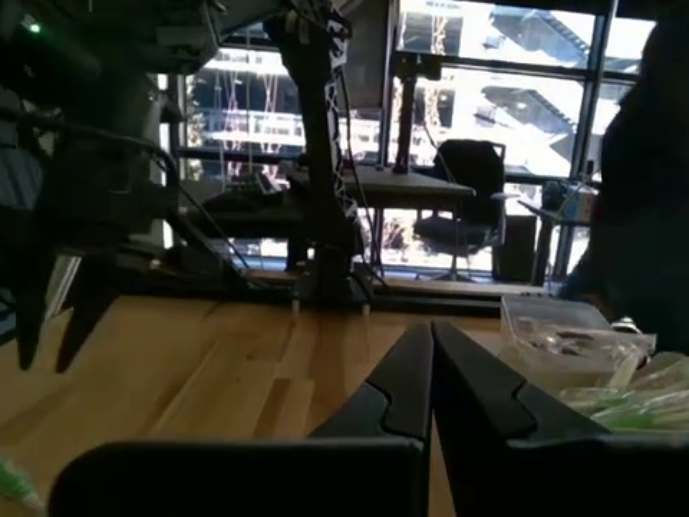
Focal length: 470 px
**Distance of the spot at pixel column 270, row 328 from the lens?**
~646 millimetres

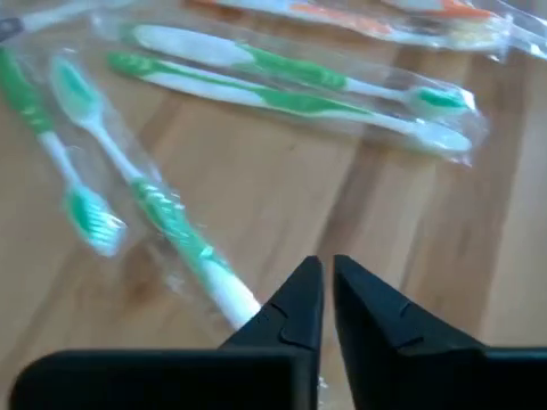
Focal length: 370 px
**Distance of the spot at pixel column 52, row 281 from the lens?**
~156 millimetres

